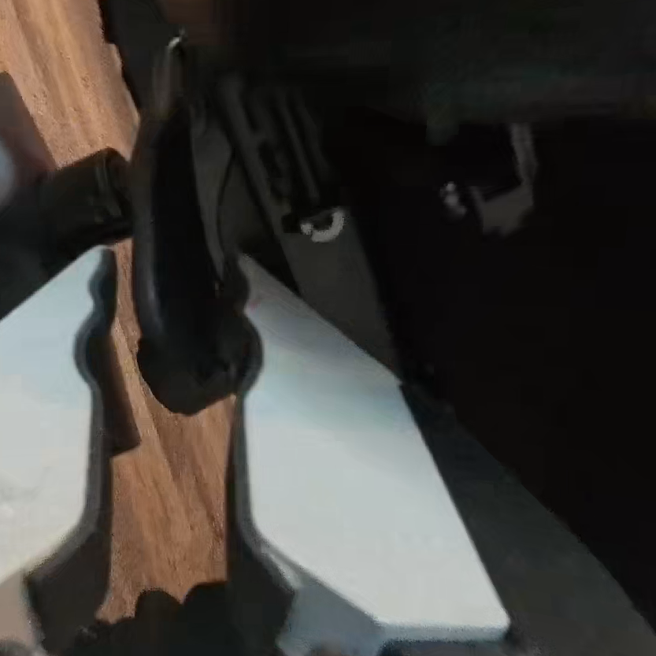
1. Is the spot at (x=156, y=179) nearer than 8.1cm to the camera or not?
no
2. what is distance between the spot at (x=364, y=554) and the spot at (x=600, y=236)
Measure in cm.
Best guess: 12cm.
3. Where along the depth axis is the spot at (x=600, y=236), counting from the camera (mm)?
Looks like 172mm.
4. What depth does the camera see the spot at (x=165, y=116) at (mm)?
Close to 164mm.
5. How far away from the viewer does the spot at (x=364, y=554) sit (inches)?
I'd estimate 3in.
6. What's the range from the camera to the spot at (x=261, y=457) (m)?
Depth: 0.08m.
